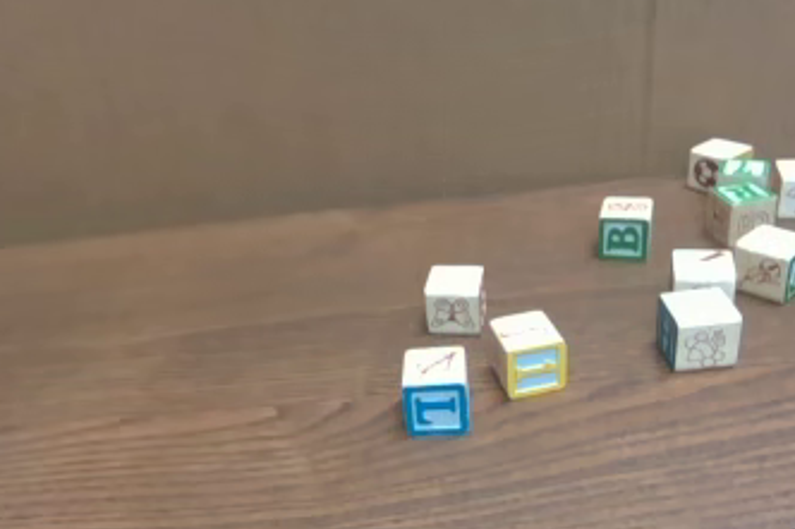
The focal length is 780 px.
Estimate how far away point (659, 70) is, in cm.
56.8
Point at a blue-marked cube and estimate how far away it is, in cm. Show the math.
Pixel: (437, 396)
Edge pixels: (437, 348), (437, 434)
Size in pixels = 434 - 348 = 86 px
Actual size ≈ 4.1 cm
Depth = focal length * actual size / size in pixels = 780 * 4.1 / 86 = 37.2 cm
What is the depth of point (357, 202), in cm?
64.3
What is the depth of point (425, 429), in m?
0.37
